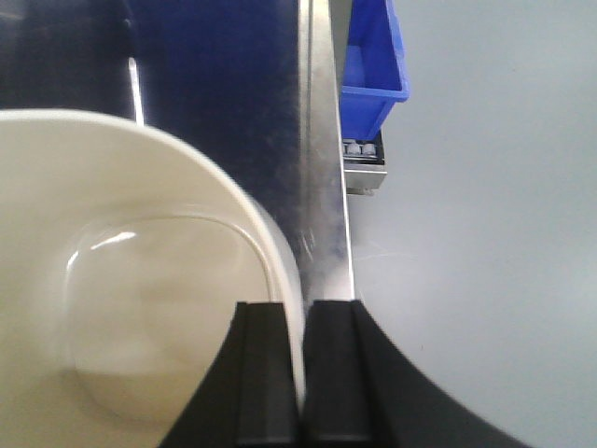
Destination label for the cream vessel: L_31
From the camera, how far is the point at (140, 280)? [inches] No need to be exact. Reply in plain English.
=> I'd estimate 8 inches.
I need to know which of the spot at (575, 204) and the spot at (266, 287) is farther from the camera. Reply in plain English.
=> The spot at (575, 204) is the more distant one.
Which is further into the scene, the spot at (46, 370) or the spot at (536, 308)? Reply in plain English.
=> The spot at (536, 308) is further.
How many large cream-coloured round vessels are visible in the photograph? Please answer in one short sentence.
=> There is one large cream-coloured round vessel.
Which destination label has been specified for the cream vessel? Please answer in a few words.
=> Label L_31
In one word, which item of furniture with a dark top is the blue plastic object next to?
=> Table
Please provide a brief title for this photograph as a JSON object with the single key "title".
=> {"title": "Cream Round Vessel Near a Black Gripper"}
